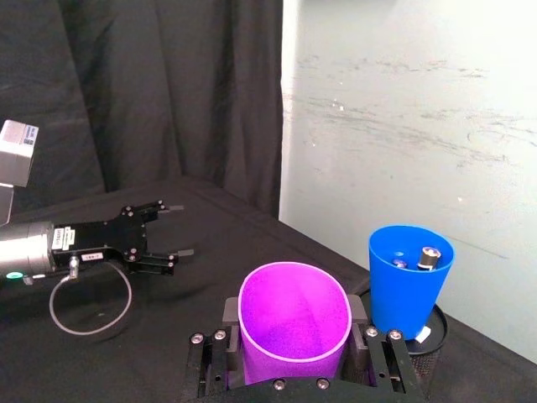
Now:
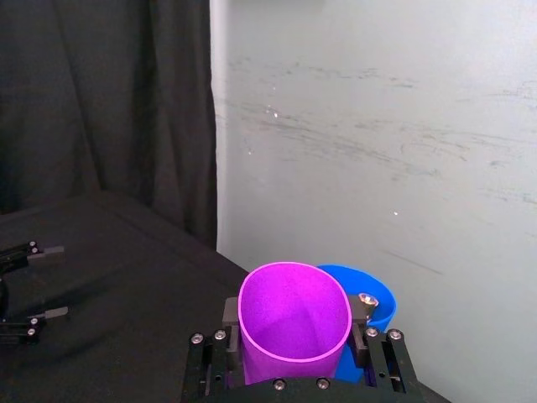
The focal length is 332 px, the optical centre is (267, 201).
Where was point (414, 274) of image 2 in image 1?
[477, 258]
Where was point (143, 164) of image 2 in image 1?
[218, 153]
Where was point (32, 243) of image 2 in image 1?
[159, 204]
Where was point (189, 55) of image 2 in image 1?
[262, 55]
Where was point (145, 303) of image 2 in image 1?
[235, 264]
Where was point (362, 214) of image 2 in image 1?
[425, 200]
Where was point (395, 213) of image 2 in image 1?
[459, 198]
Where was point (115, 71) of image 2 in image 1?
[200, 70]
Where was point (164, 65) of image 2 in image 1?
[241, 64]
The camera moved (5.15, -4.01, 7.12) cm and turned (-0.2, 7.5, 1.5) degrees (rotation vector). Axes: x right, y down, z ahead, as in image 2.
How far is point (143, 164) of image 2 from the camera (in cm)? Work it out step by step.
Match in image 1: (218, 153)
Lens distortion: small
Corrected for the turn = (218, 153) rotated by (0.2, -7.5, -1.5) degrees = (171, 152)
Parallax in x = 171 − 143 = 28 px
Pixels from centre = 171 − 267 = -96 px
Depth = (focal length × move right − pixels from centre × move ahead) / parallax = (332 × 5.15 − (-96) × 7.12) / 28 = (1709.8 − (-683.52)) / 28 = 2393.32 / 28 = 85.5 cm
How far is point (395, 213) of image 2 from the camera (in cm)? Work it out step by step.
Match in image 1: (459, 198)
Lens distortion: small
Corrected for the turn = (459, 198) rotated by (0.2, -7.5, -1.5) degrees = (405, 193)
Parallax in y = 193 − 213 = -20 px
Pixels from centre = 193 − 201 = -8 px
Depth = (focal length × move down − pixels from centre × move ahead) / parallax = (332 × (-4.01) − (-8) × 7.12) / (-20) = (-1331.32 − (-56.96)) / (-20) = -1274.36 / (-20) = 63.7 cm
